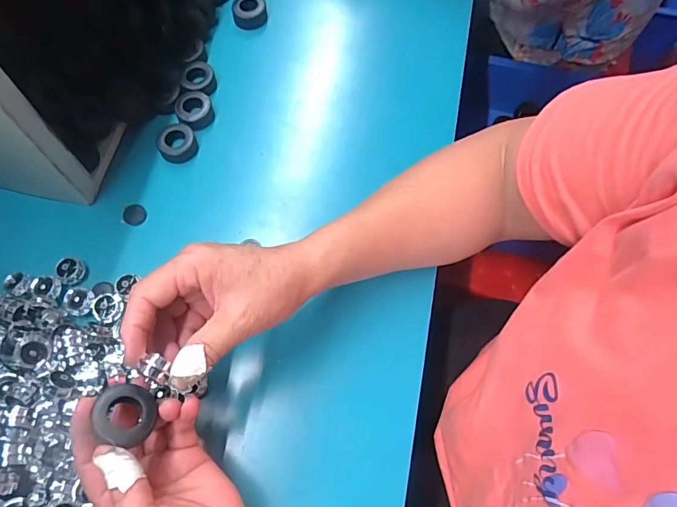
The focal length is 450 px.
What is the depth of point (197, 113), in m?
0.44
